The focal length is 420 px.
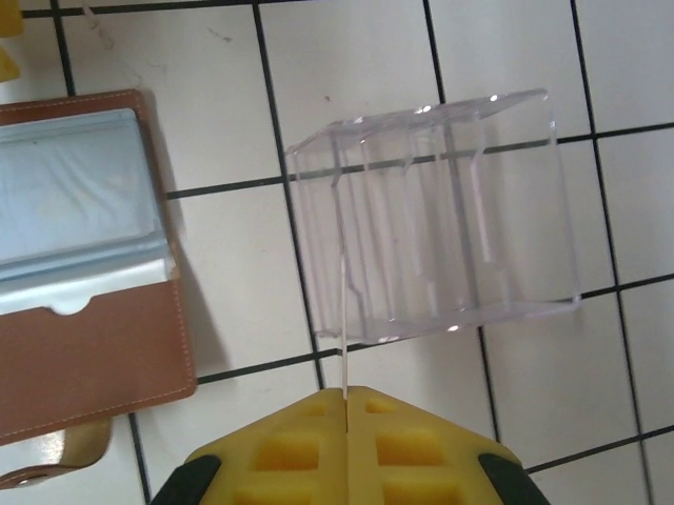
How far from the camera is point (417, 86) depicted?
0.798 ft

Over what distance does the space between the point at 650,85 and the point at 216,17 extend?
0.910 ft

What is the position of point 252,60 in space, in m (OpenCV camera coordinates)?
(-0.046, -0.108, 0.226)

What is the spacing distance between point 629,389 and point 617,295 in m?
0.063

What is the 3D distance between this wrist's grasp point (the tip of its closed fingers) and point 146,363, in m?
0.142

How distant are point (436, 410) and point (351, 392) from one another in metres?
0.181

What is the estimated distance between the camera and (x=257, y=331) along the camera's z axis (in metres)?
0.227

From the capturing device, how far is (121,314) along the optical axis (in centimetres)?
20.2

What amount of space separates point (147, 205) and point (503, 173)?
0.203 m

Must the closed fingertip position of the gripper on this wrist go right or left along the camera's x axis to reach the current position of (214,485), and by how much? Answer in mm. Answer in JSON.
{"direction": "left", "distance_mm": 19}

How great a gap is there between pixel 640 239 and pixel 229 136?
268 millimetres

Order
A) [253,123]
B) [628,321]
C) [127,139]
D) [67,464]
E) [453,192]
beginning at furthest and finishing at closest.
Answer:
[628,321], [453,192], [253,123], [127,139], [67,464]

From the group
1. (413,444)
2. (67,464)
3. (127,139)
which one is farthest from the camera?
(127,139)

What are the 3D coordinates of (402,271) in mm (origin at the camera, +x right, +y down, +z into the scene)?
(38, 9, 241)

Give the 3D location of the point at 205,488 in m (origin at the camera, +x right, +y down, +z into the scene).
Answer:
(-0.018, 0.031, 0.055)

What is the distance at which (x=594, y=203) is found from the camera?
26.5 cm

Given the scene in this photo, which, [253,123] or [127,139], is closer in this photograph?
[127,139]

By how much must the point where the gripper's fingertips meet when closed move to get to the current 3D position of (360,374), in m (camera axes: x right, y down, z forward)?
(0.012, 0.032, 0.144)

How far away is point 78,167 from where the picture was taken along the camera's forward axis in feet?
0.649

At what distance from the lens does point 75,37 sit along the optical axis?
8.28 inches

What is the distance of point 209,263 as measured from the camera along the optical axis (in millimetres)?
222

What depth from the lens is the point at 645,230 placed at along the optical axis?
271mm

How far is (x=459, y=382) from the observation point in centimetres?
24.8

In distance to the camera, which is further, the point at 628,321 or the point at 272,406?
the point at 628,321

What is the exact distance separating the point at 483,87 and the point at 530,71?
0.034 m

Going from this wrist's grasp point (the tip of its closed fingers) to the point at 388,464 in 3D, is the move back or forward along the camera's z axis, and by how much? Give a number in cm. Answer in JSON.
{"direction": "back", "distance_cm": 2.2}

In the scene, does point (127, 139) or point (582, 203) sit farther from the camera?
point (582, 203)
